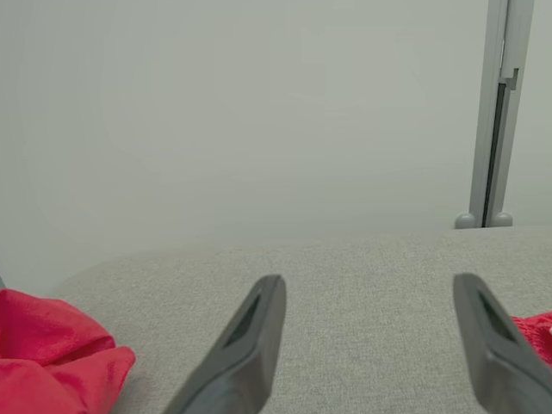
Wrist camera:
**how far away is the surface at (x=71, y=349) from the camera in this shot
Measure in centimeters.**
30.0 centimeters

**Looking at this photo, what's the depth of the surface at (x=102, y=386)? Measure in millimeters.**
262 millimeters

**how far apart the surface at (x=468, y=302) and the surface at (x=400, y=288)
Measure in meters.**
0.282 meters

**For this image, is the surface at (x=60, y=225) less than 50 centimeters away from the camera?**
Nope

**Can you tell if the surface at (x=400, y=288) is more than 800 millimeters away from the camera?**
Nope

